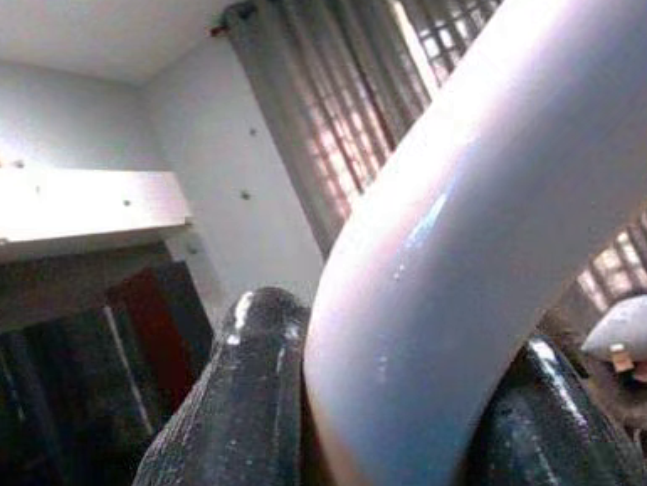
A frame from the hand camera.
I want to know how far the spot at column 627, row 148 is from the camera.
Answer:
63 mm
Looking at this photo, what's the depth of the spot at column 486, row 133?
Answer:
64 mm
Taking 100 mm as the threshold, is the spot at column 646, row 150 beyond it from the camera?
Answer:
no
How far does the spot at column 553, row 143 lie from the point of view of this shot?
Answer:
63 mm
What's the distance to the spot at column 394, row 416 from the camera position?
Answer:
66 mm
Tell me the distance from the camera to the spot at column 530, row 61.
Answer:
64 mm
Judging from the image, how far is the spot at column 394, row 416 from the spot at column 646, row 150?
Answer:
35 mm
